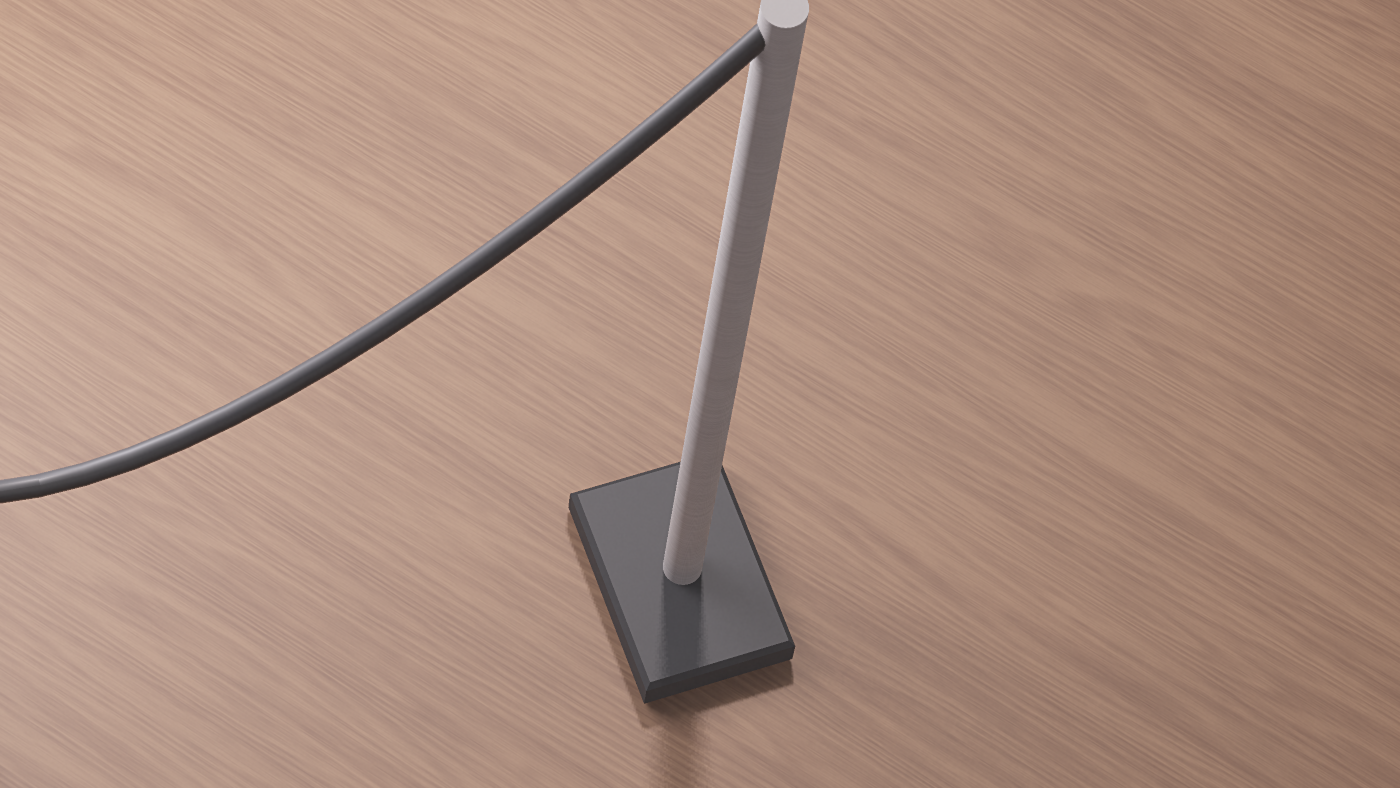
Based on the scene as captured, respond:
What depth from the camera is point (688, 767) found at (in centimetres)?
165.6

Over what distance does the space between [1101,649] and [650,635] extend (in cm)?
16.2

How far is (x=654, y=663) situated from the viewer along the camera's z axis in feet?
5.436

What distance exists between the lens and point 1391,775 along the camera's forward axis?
5.501ft

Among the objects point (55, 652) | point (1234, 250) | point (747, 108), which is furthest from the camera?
point (1234, 250)

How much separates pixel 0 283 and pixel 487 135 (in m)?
0.188

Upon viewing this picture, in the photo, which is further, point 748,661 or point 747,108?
point 748,661

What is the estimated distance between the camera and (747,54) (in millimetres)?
1357

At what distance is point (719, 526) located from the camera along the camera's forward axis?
5.523 ft

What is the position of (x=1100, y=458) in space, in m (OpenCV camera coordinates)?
(0.145, 0.023, 1.725)

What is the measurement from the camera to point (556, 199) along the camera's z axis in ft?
4.587

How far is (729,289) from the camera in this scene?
1480mm

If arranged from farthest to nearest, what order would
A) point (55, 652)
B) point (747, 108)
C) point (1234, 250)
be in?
point (1234, 250) → point (55, 652) → point (747, 108)

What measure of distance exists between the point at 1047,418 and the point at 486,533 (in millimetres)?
210

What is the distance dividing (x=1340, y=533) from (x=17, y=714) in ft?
1.563

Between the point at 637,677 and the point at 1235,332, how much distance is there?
267 mm

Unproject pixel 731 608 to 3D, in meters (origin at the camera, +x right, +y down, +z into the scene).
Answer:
(0.011, 0.075, 1.669)

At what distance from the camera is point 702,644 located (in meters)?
1.662

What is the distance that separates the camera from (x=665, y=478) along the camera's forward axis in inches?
66.55

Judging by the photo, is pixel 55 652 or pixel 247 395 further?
pixel 55 652

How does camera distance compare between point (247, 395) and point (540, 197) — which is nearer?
point (247, 395)

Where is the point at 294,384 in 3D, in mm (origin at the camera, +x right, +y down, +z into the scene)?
(-122, -3, 1439)
